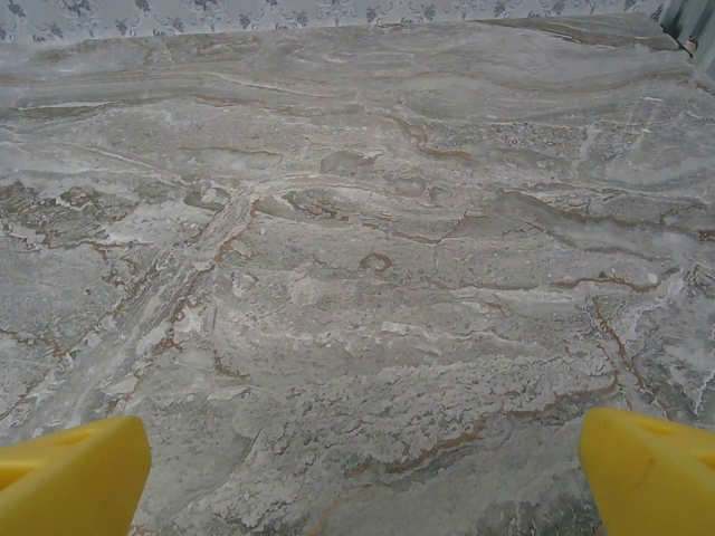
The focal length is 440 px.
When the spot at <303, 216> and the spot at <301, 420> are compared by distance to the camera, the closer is the spot at <301, 420>.
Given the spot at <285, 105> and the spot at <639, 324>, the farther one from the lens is the spot at <285, 105>.
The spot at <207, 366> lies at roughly 18 cm from the camera.
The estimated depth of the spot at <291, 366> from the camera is 18 cm.
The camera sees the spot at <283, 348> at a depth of 18 cm.
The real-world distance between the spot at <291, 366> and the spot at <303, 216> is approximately 9 cm.
